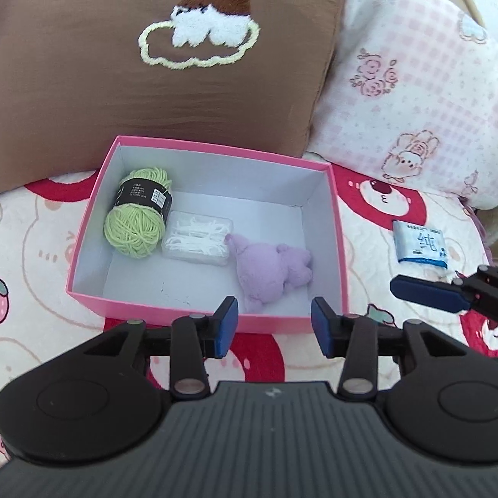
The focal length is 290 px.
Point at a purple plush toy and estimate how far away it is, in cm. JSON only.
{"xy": [270, 270], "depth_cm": 35.3}
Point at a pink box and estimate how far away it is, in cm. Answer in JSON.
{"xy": [276, 199], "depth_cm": 43.5}
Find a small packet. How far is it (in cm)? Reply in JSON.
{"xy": [417, 244], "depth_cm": 46.4}
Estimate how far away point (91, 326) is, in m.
0.294
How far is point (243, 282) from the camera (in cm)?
35.2
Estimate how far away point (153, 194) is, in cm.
32.6
